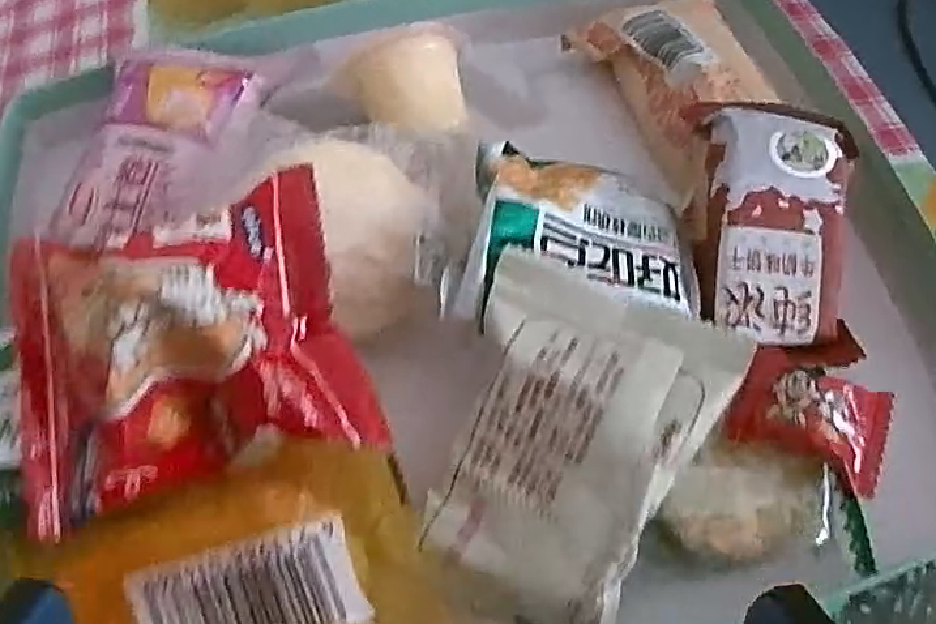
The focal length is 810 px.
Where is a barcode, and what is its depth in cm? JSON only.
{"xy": [282, 588], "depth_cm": 16.4}
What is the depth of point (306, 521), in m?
0.170
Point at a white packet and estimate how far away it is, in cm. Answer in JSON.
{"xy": [601, 400], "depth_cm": 17.4}
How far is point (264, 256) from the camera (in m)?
0.172
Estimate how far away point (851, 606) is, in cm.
18.6
